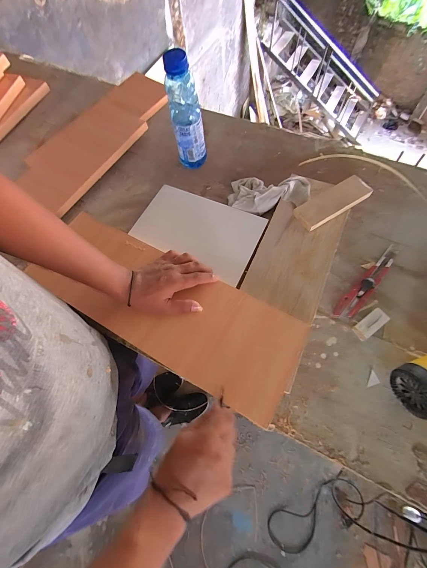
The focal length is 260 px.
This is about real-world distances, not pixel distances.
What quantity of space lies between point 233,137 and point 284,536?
1327 mm

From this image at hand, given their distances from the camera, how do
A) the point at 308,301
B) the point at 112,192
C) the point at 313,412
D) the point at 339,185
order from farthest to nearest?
the point at 112,192 → the point at 339,185 → the point at 308,301 → the point at 313,412

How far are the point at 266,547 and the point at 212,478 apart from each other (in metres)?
0.994

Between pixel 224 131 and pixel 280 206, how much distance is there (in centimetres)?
28.0

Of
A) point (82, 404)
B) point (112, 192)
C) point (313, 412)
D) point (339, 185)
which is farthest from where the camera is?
point (112, 192)

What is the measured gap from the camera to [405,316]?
0.457 m

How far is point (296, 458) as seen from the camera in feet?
3.454

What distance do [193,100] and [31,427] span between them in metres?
0.555

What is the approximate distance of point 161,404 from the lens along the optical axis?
42.16 inches

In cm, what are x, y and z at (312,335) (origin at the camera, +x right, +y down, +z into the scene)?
(16.6, 8.6, 44.0)

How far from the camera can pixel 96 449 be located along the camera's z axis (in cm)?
33.0

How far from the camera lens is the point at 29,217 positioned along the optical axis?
0.993 ft

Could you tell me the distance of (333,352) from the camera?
0.427 m

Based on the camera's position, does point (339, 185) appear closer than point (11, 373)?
No

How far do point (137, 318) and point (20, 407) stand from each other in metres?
0.202

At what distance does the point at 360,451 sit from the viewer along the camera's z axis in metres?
0.369

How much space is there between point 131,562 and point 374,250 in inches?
22.22

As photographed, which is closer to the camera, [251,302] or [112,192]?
[251,302]

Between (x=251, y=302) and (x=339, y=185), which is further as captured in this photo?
(x=339, y=185)

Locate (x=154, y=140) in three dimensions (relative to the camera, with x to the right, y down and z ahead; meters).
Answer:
(-0.150, -0.366, 0.671)

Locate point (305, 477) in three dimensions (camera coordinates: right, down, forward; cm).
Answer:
(35.7, 75.3, 102.2)

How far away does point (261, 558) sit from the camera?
93.8 centimetres

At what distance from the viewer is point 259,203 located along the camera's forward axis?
21.03 inches
